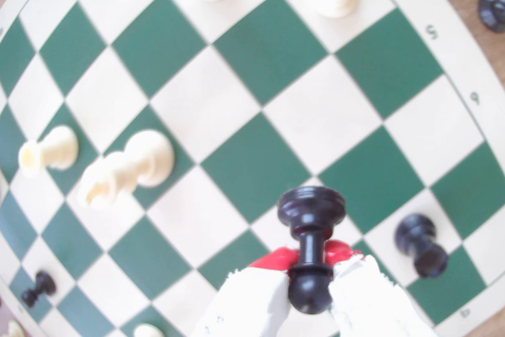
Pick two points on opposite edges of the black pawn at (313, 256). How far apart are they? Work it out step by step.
Real span ≈ 3.4 cm
Edges: (310, 186), (316, 314)
Span in the image = sqrt((316 - 310)^2 + (314 - 186)^2) = 128 px
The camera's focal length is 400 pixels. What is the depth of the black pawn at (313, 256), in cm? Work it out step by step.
Depth = focal length * real span / span in the image = 400 * 3.4 / 128 = 10.6 cm
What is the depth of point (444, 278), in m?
0.182
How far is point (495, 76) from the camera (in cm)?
15.7
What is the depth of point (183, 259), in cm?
18.6
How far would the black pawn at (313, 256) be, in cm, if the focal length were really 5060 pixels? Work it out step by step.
Depth = focal length * real span / span in the image = 5060 * 3.4 / 128 = 134.4 cm
